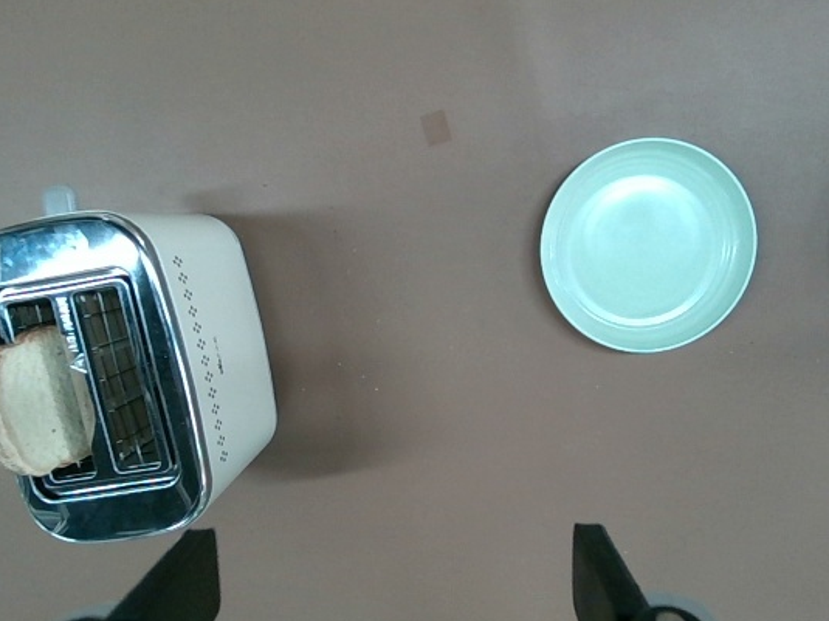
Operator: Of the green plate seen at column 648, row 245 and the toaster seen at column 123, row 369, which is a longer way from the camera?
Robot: the green plate
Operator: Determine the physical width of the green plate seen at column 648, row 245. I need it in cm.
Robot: 20.0 cm
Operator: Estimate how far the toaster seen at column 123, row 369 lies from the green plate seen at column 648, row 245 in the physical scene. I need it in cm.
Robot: 46.6 cm
